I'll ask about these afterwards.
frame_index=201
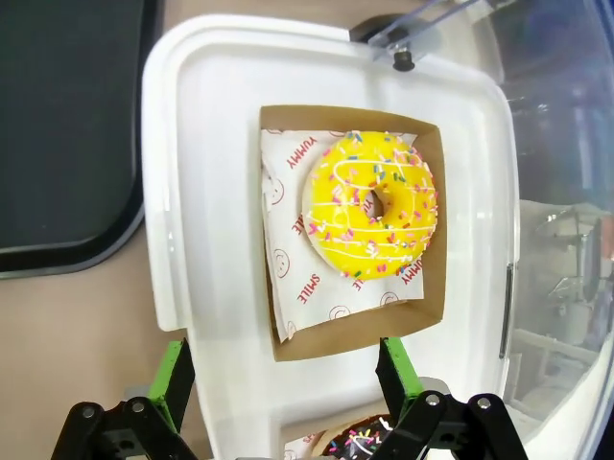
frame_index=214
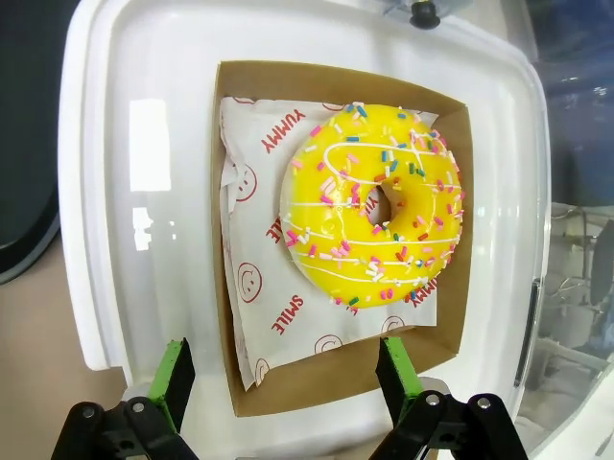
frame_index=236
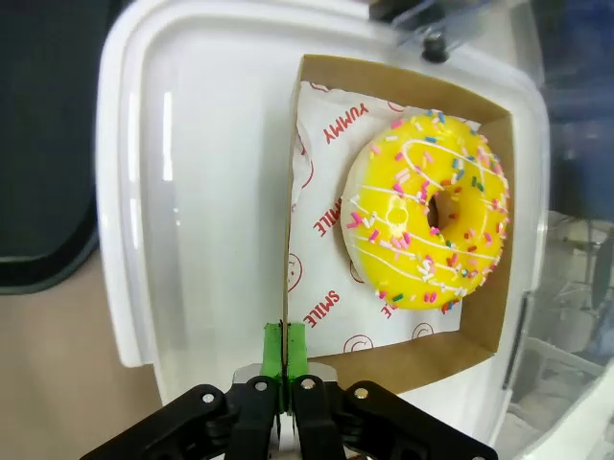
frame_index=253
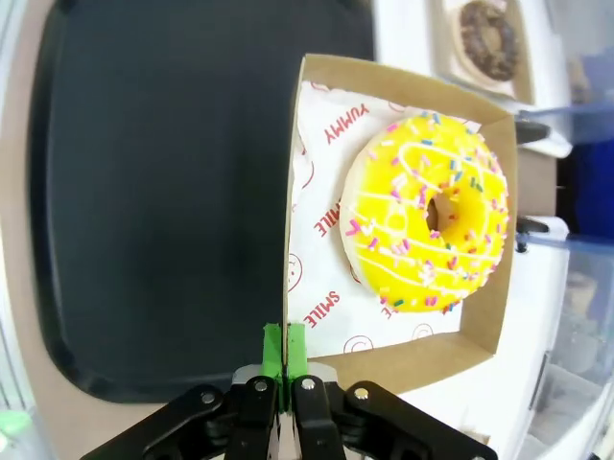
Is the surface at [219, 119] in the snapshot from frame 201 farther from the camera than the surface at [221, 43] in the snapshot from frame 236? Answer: Yes
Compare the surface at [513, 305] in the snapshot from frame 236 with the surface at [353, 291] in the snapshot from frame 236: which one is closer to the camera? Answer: The surface at [353, 291] in the snapshot from frame 236
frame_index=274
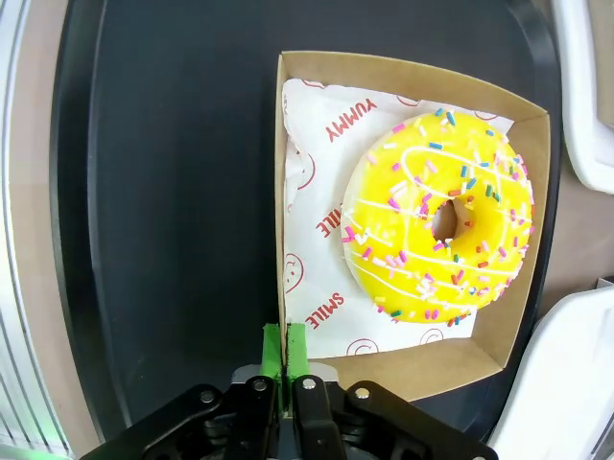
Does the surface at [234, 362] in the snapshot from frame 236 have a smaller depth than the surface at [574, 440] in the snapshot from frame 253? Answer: Yes
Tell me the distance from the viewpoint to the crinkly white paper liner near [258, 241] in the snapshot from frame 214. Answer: 15 cm
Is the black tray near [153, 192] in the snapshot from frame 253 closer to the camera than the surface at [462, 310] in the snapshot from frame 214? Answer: No
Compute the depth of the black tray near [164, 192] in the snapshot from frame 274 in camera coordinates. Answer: 14 cm
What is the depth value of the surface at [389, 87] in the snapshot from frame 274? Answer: 13 cm
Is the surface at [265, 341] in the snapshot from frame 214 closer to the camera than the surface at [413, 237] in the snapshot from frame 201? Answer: Yes
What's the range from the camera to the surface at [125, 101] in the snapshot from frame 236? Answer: 12 cm
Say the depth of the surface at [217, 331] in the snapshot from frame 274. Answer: 16 cm
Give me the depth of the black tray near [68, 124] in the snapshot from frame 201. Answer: 17 cm
